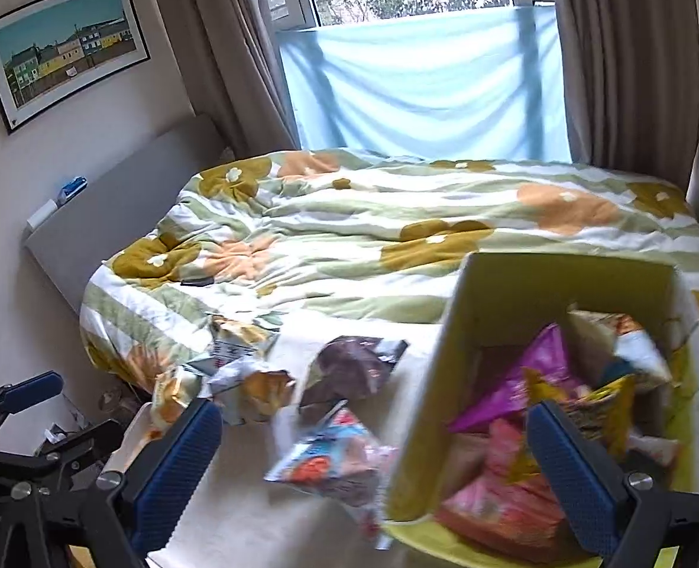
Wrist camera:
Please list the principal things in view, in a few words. Bed with floral duvet, curtains, window, shiny packets, open box, framed picture
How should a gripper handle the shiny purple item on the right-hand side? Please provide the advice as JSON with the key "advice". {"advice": "Grip it gently by an edge and lift it slowly, as it appears light and easily crushed."}
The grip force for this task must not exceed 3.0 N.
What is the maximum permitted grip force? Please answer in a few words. 3.0 N
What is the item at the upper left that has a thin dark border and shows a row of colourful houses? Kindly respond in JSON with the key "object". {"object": "framed picture"}
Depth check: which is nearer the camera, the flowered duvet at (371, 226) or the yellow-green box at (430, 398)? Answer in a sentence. Pretty sure it's the yellow-green box.
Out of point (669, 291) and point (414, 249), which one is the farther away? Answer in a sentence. Point (414, 249) sits farther back.
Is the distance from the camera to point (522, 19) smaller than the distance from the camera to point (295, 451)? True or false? False
